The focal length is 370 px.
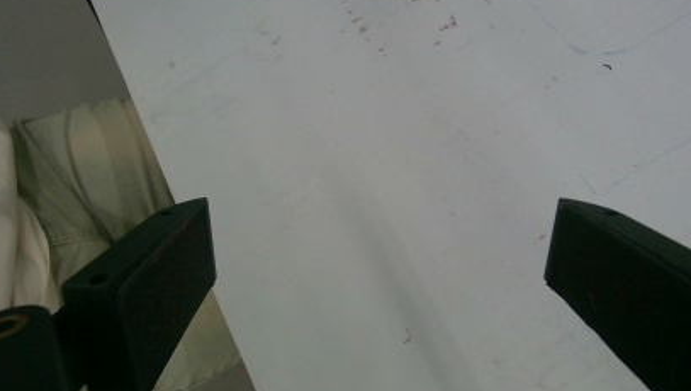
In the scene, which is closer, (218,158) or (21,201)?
(218,158)

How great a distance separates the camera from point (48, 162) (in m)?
0.372

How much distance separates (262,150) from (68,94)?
0.960 meters

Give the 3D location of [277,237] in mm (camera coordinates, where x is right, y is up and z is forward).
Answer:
(-46, -28, 251)

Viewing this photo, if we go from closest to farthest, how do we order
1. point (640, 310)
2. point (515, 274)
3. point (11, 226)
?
point (640, 310), point (515, 274), point (11, 226)

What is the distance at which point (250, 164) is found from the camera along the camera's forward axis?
10.47 inches

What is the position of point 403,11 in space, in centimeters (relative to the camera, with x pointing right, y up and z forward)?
(4.5, 14.5, 28.8)

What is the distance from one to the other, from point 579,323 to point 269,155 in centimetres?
22.8

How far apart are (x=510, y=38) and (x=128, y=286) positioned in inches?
11.74

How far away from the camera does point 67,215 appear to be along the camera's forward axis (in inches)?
14.41

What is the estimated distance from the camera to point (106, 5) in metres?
0.314

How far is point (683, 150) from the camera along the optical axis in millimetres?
243

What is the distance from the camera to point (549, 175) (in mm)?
246

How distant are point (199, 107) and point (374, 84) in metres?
0.135

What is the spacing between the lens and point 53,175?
1.216 feet

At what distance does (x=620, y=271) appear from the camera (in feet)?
0.248

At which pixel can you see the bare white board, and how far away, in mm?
[410, 177], 254 mm

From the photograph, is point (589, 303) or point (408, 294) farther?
point (408, 294)
